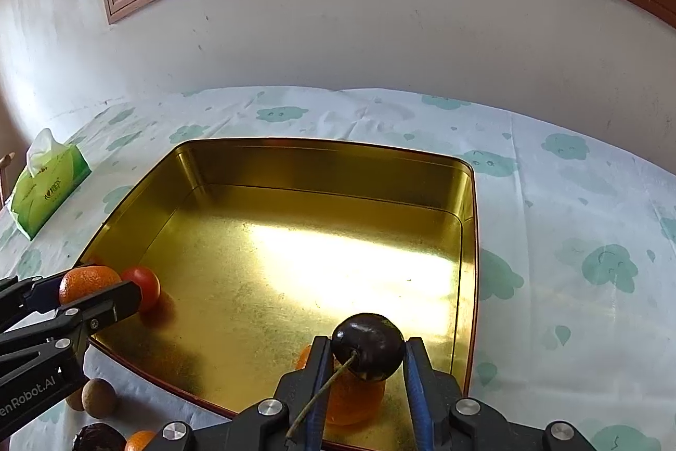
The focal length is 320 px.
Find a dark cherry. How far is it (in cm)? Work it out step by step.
Location: (373, 335)
Edges: (343, 321), (396, 370)
Span in pixels = √((396 − 343)² + (370 − 321)²) = 72 px
Real span ≈ 2.7 cm
Distance from the camera = focal length × real span ÷ span in pixels = 320 × 2.7 ÷ 72 = 12.0 cm
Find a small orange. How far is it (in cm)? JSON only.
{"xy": [92, 281], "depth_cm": 12.5}
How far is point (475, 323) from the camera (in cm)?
12.1
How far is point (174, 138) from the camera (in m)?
0.336
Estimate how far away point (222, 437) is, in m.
0.070
